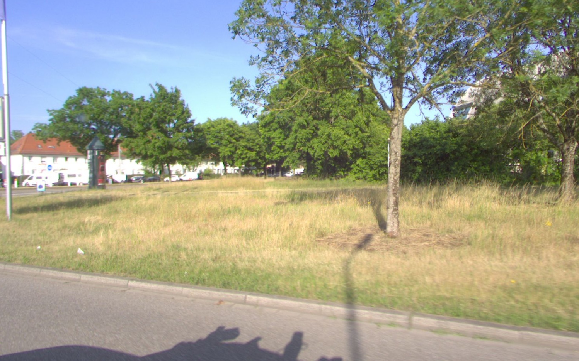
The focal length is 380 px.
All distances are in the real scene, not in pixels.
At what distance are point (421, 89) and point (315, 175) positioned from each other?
89.7 feet

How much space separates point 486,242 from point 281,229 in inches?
209

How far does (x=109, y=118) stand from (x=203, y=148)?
1316 centimetres

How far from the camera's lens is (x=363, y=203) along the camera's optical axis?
49.8 feet

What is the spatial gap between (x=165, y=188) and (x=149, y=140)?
42.0ft

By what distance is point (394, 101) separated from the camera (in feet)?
28.2

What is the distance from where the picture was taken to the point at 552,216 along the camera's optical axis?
28.7ft

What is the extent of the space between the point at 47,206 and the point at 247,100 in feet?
45.9

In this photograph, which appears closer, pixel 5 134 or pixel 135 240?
pixel 135 240

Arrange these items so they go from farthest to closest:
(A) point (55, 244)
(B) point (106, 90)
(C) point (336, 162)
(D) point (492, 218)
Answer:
(B) point (106, 90)
(C) point (336, 162)
(D) point (492, 218)
(A) point (55, 244)

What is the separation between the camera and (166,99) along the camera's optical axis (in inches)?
1747

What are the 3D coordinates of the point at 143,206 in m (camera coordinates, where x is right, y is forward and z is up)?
(-6.67, 18.04, -1.16)

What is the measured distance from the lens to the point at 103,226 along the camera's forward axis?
38.8 ft

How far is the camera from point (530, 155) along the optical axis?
24419mm

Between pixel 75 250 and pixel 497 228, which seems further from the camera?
pixel 497 228

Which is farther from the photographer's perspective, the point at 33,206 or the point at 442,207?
the point at 33,206

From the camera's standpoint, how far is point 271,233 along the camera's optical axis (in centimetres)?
993

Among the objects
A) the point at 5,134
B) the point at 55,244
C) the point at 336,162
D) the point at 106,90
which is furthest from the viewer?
the point at 106,90

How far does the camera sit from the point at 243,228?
37.9ft

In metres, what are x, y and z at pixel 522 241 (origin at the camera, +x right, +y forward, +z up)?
(4.89, 7.65, -1.23)

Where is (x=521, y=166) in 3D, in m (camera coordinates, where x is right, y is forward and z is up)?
(15.91, 24.93, 0.93)

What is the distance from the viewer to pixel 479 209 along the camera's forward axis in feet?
38.1

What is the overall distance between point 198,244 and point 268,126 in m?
33.6
